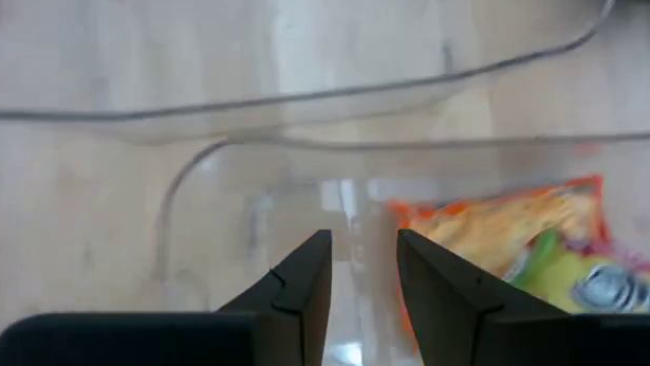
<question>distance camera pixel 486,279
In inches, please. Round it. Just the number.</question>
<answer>3</answer>
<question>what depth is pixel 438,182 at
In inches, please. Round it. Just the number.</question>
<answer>9</answer>
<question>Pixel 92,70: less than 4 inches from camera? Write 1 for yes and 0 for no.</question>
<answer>0</answer>
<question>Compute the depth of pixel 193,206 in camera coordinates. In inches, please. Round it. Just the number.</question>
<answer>8</answer>
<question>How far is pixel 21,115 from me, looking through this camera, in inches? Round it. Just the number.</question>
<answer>8</answer>
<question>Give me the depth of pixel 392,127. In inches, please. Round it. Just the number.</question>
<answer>9</answer>
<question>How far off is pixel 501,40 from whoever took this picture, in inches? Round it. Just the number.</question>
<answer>9</answer>
